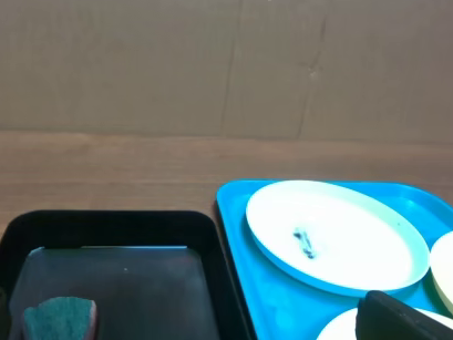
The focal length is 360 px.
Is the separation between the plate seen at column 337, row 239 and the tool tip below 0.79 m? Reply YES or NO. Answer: YES
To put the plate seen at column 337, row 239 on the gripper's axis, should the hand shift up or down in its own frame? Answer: down
